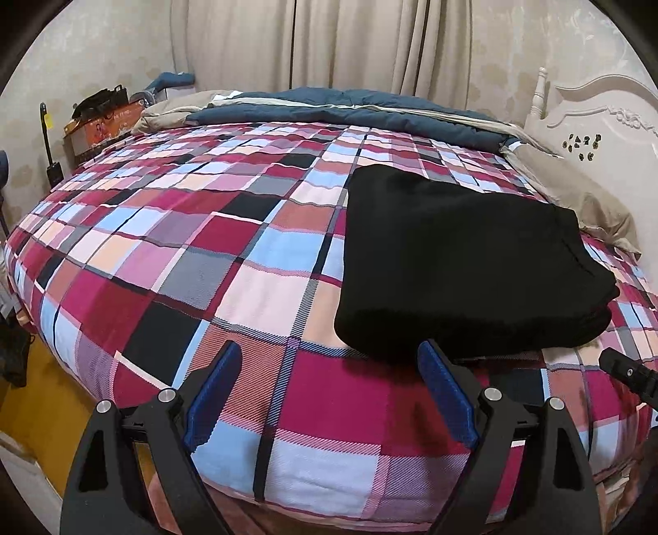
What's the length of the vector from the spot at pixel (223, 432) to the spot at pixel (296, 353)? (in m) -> Around 0.070 meters.
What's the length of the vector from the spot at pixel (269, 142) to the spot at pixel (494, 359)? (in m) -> Around 0.581 meters.
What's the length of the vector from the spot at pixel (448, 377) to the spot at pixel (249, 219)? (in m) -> Around 0.240 meters.
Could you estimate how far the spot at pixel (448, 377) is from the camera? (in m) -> Maybe 0.082 meters.
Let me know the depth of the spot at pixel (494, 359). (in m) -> I'd estimate 0.151 meters.
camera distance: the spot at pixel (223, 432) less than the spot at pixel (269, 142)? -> yes
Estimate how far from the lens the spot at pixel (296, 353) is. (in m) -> It's 0.157 meters away.
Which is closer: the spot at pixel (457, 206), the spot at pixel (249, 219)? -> I'd say the spot at pixel (457, 206).
